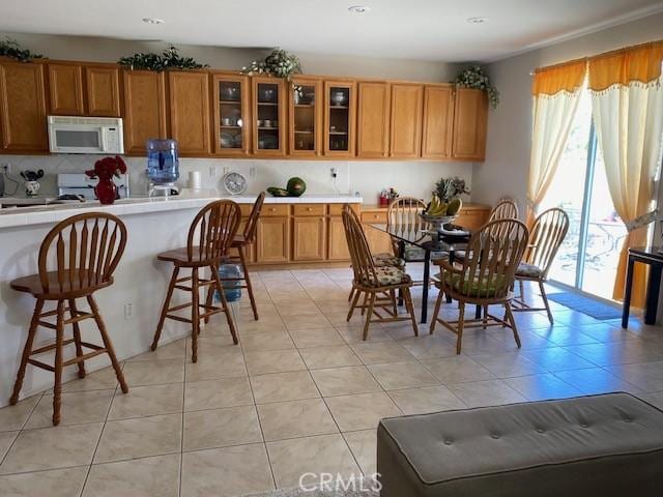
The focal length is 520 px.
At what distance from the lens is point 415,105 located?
6.41m

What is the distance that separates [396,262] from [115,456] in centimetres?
275

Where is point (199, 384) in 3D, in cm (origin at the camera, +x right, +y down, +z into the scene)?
(-79, 81, 312)

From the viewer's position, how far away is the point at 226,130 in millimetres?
6023

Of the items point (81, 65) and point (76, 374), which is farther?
point (81, 65)

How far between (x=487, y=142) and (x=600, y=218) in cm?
202

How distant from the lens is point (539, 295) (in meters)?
5.25

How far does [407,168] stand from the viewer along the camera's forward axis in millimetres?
6867

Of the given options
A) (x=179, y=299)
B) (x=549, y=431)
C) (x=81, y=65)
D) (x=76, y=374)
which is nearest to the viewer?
(x=549, y=431)

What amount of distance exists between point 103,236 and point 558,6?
375 cm

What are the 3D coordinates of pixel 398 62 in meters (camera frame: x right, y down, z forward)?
(0.84, -2.35, 6.59)

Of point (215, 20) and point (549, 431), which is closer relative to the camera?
point (549, 431)

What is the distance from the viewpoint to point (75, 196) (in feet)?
18.3

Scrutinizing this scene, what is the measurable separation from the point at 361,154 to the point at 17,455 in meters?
4.85

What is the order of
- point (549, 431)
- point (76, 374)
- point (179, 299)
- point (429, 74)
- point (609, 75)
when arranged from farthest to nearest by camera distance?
point (429, 74), point (609, 75), point (179, 299), point (76, 374), point (549, 431)

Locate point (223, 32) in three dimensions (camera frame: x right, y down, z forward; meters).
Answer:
(-1.09, -2.17, 5.24)

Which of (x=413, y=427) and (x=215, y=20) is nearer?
(x=413, y=427)

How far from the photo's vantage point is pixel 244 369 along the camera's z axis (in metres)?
3.36

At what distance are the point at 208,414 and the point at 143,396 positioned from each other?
1.51ft

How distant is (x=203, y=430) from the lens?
2607mm

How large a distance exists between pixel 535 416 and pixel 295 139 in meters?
4.86

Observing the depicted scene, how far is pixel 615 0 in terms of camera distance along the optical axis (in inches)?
155

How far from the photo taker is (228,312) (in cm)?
367
